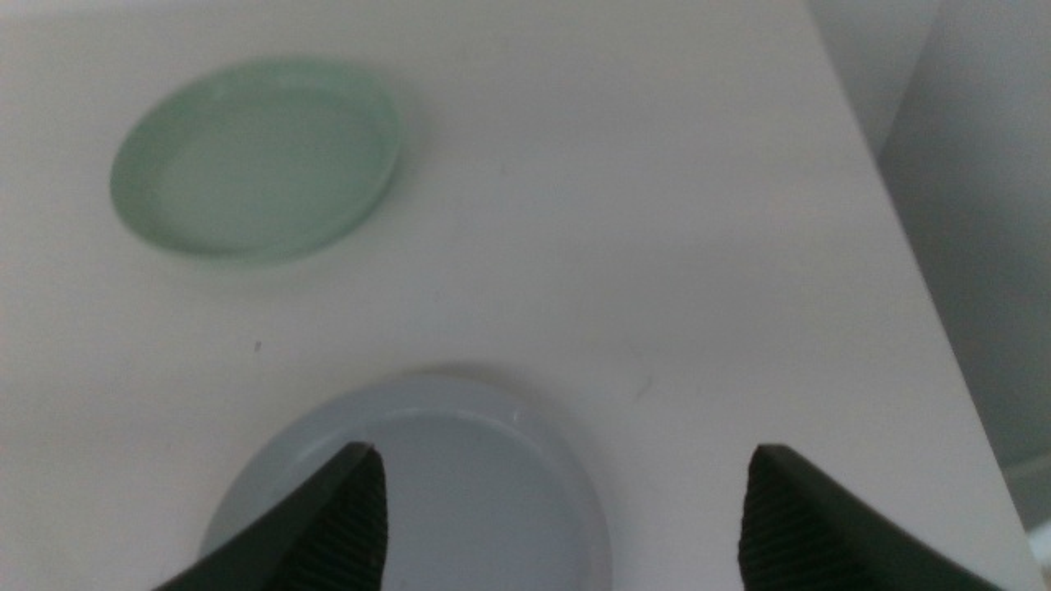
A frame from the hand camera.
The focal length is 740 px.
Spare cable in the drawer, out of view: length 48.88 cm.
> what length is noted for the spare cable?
48.88 cm
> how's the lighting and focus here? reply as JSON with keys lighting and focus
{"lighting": "dim", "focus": "soft"}
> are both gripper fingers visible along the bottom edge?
Yes, both dark fingers are in view.
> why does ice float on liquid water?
Ice is less dense than liquid water because its molecules sit in a more open crystal structure.
> would the mint green bowl @ column 257, row 158 be more than 44 cm across
(Y/N)
N.
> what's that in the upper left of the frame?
It's a shallow, round green dish, like a plate or low bowl.
